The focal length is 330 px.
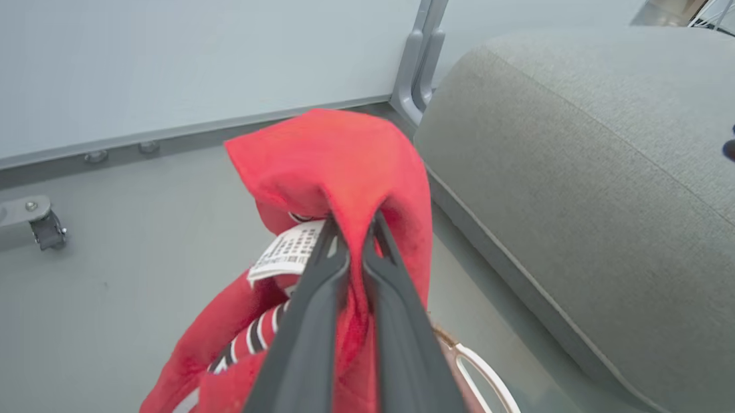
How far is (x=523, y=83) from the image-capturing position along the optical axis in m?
0.45

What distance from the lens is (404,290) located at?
7.5 centimetres

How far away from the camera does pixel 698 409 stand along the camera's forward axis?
37.7 centimetres

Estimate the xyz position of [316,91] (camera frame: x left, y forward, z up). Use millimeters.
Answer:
(110, 695, 249)

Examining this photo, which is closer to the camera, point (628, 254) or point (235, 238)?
point (628, 254)

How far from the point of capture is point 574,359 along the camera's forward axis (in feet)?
1.65

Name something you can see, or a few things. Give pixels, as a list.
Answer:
- white care label (287, 254)
- red clothing (332, 164)

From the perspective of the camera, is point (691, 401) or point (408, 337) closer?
point (408, 337)

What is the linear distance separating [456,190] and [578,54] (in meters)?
0.25

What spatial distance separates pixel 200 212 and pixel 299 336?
58.1 centimetres

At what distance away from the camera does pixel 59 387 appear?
0.37 metres

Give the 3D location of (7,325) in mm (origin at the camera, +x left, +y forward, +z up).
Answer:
(486, 391, -163)

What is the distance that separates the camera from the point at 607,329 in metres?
0.42

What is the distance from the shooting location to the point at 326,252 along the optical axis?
0.282 ft

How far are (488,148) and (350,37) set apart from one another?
14.39 inches

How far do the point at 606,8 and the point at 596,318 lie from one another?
3.648 ft

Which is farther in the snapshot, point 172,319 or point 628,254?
point 172,319

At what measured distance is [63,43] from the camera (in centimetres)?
40.0
